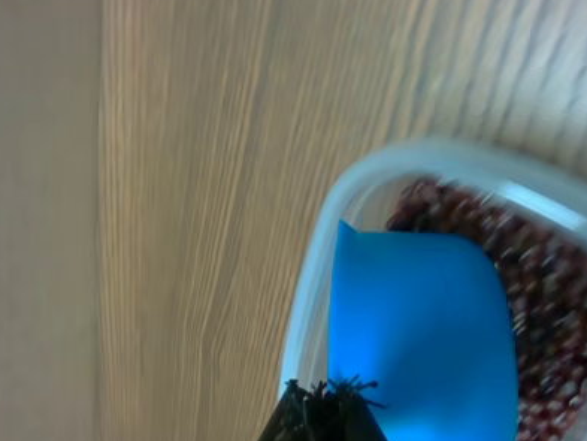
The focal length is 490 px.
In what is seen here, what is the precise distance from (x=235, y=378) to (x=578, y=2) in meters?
0.307

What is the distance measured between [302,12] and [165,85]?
4.94 inches

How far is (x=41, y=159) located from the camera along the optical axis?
38.5 cm

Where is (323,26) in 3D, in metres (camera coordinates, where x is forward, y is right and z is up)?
(0.242, 0.015, 0.096)

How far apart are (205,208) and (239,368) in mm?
117

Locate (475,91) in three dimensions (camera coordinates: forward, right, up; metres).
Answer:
(0.199, 0.077, 0.054)

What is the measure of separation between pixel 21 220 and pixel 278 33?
0.863 ft

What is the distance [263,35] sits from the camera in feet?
0.882

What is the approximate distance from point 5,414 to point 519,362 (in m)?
0.475

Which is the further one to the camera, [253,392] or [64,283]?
[64,283]

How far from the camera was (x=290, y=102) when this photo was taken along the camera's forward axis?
266 mm

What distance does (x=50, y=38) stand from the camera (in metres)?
0.353

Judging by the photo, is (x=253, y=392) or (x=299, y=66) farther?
(x=253, y=392)

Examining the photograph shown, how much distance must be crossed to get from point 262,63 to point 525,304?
7.42 inches

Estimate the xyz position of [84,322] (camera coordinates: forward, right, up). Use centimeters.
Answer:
(48.1, -20.0, -9.8)

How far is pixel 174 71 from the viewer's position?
0.325 meters

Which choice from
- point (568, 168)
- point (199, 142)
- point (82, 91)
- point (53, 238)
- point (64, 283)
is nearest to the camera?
point (568, 168)

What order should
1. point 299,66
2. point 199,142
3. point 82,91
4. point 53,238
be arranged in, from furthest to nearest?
point 53,238
point 82,91
point 199,142
point 299,66

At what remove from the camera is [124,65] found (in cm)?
35.9

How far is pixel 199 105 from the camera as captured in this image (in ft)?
1.038

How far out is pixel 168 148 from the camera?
0.348 meters

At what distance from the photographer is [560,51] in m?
0.175
